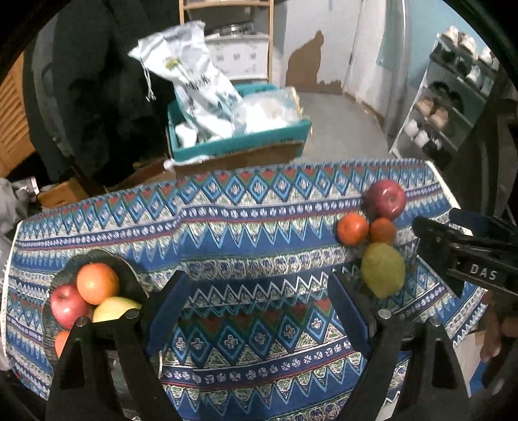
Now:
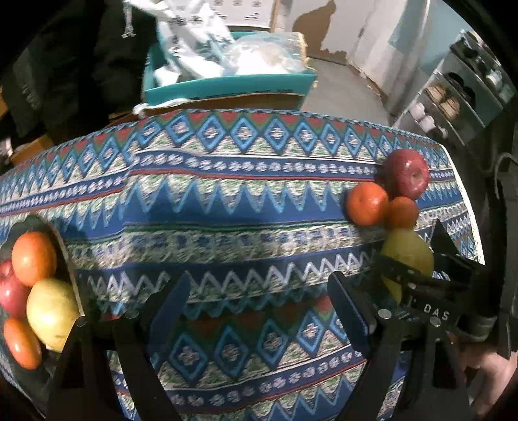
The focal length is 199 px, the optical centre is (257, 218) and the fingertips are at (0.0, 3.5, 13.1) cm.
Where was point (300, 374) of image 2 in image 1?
[311, 357]
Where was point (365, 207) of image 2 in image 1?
[349, 232]
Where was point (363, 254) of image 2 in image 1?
[354, 267]
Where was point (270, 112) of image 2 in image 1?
[275, 168]
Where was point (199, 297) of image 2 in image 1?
[238, 301]
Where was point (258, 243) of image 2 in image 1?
[274, 264]
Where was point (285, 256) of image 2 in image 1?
[294, 272]
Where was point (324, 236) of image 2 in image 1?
[321, 257]
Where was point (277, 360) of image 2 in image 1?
[293, 345]
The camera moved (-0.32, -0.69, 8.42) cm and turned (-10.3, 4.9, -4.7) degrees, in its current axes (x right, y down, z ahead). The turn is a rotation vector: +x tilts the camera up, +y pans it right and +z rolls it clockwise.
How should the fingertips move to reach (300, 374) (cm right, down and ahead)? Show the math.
Same point in image 1: (311, 357)
Lens distortion: too large to triangulate
Depth ≈ 13.1 cm
Right of the camera ≈ 3.7 cm
Down from the camera ≈ 13.6 cm
Offset = (right, down, depth) - fingertips = (3.7, 13.6, 13.1) - (0.0, 3.5, 13.1) = (3.7, 10.1, 0.0) cm
Between the fingers? no
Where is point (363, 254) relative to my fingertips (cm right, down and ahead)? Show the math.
Same point in image 1: (354, 267)
Lens distortion: large, but it has little effect on this depth
Without the rotation = (354, 267) rotated by (10.3, -4.9, 4.7) degrees = (329, 236)
Parallax in x = 329 - 363 = -34 px
Pixels from centre = 329 - 257 = 72 px
Depth = (focal length × move right - pixels from centre × move ahead) / parallax = (199 × (-0.32) - 72 × 8.42) / (-34) = (-63.68 - 606.24) / (-34) = -669.92 / (-34) = 19.7 cm
Right of the camera ≈ 11.8 cm
Down from the camera ≈ 4.0 cm
Offset = (right, down, depth) - fingertips = (11.8, 4.0, 19.7) - (0.0, 3.5, 13.1) = (11.8, 0.5, 6.6) cm
Between the fingers? no
